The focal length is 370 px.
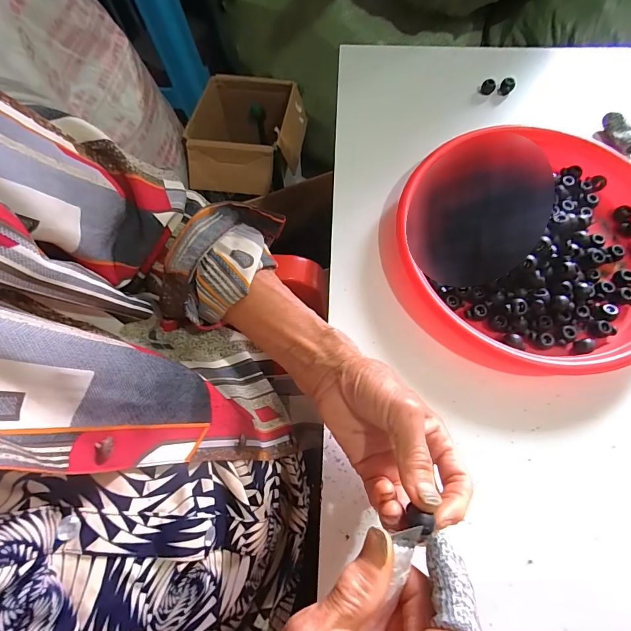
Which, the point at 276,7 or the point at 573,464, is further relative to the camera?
the point at 276,7

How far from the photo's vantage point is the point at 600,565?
0.27 m

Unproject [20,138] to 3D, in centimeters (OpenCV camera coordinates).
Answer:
(-15.9, -9.5, 20.0)

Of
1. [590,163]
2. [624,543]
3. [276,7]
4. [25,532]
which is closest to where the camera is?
[25,532]

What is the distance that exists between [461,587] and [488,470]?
0.14 m

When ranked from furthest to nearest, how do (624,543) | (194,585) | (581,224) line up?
(581,224)
(624,543)
(194,585)

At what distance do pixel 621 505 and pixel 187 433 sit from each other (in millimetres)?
334

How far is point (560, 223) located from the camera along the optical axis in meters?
0.34

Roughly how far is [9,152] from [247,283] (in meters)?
0.16

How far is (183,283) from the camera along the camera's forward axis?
30.7 cm

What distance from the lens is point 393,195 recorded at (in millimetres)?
393

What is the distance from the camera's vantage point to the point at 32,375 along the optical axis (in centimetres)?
17.8

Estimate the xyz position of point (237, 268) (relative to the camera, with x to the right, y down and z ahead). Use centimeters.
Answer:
(-6.1, -3.7, 29.3)

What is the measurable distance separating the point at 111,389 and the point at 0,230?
10.0 cm

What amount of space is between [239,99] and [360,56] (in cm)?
44.5

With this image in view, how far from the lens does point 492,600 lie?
26.9cm

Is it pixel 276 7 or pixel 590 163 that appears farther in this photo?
pixel 276 7

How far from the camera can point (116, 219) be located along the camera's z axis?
0.27m

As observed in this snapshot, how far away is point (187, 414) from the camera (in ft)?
0.88

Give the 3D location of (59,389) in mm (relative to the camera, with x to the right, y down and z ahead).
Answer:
(-132, 38, 191)

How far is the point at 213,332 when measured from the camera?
37.0 cm

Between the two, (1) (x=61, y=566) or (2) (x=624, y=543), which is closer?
(1) (x=61, y=566)

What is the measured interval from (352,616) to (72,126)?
1.105 ft
